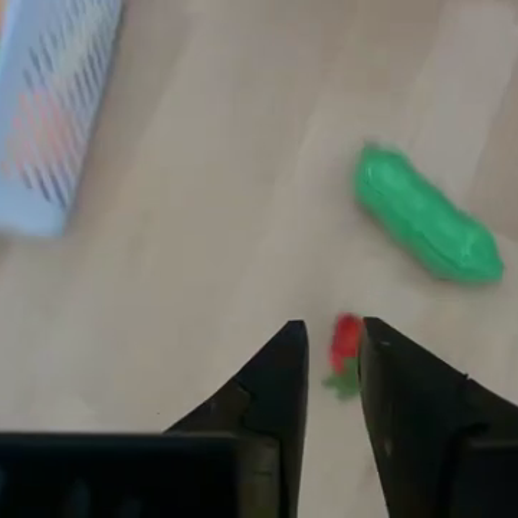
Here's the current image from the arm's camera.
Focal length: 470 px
Query: In this picture, the green vegetable @ <445, 238> is left of the gripper or right?
Result: To bring the tool in line with the green vegetable @ <445, 238>, nudge it right.
Query: What's the along-axis gap between the gripper tips and the green vegetable @ <445, 238>? Roughly is fine.
Result: Along the tool axis, the green vegetable @ <445, 238> sits beyond the tool tip by 11cm.
